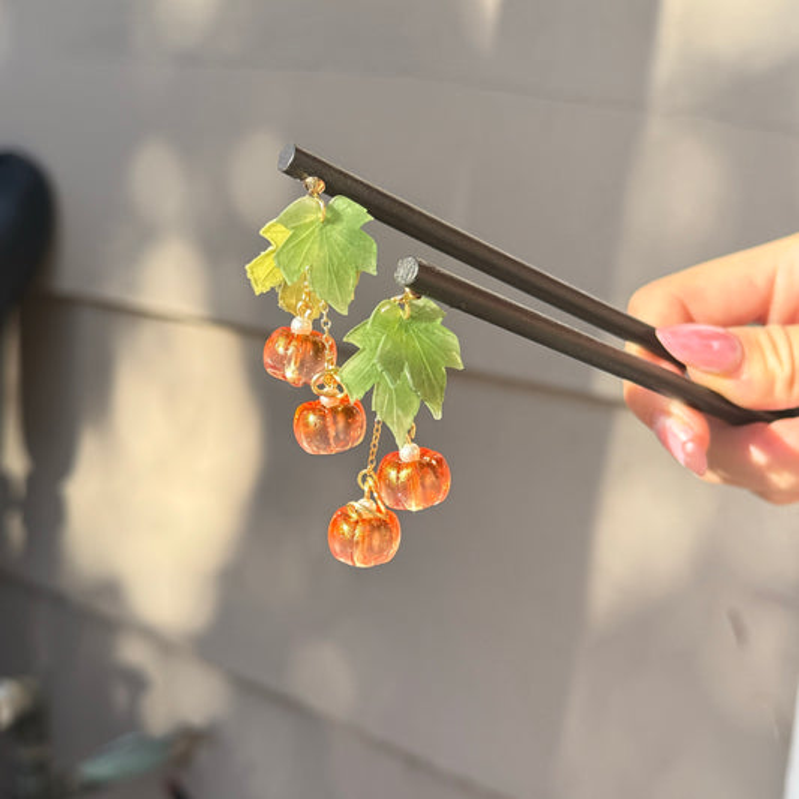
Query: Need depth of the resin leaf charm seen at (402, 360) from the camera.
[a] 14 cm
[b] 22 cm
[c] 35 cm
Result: [b]
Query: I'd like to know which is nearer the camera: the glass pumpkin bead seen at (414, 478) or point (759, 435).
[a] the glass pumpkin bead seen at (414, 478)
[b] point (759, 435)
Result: [a]
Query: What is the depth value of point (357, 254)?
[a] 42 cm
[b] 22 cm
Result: [b]
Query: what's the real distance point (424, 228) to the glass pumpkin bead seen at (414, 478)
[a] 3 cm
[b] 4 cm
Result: [b]
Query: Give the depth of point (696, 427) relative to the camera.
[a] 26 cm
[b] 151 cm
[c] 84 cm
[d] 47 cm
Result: [a]
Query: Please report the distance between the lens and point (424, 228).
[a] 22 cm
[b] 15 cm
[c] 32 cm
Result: [a]
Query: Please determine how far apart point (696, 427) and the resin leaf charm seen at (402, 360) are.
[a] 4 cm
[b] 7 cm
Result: [b]
